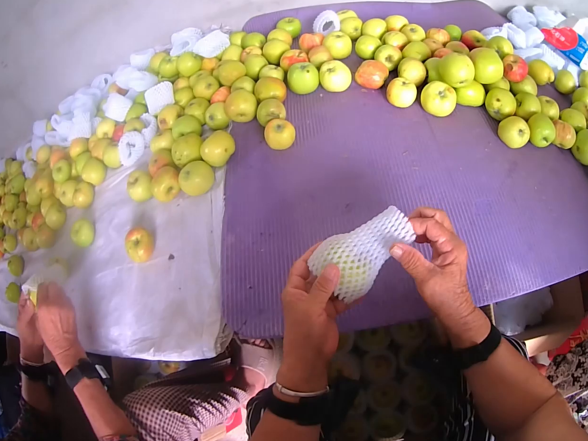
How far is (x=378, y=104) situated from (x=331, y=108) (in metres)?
0.09

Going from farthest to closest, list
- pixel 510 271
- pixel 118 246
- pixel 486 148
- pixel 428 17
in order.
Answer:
pixel 428 17
pixel 118 246
pixel 486 148
pixel 510 271

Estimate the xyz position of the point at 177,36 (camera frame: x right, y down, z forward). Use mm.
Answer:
(-338, -501, 638)

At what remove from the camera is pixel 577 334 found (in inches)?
17.72

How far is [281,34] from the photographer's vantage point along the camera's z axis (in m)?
0.62

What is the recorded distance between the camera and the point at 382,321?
1.182 ft

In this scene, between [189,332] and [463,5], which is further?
[463,5]

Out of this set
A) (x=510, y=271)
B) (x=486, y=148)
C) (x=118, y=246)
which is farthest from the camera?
(x=118, y=246)

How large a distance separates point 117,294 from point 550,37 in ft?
4.03

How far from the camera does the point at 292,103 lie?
1.843ft

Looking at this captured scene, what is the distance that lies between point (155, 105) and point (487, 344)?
29.46 inches

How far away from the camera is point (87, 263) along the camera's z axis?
52.7 cm

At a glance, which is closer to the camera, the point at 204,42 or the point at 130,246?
the point at 130,246

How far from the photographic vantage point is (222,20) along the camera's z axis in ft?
2.20

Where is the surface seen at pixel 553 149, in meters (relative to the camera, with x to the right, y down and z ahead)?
(0.519, -0.152, 0.401)

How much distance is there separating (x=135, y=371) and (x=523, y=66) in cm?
118.4

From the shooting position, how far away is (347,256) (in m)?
0.30

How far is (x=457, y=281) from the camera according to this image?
0.26 metres

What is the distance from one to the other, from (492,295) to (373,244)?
21.8 centimetres

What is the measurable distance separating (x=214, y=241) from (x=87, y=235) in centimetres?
33.3

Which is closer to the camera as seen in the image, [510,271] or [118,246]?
[510,271]

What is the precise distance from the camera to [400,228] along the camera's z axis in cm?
29.5

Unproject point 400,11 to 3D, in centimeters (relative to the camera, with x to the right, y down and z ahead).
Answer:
(28.0, -60.1, 62.9)
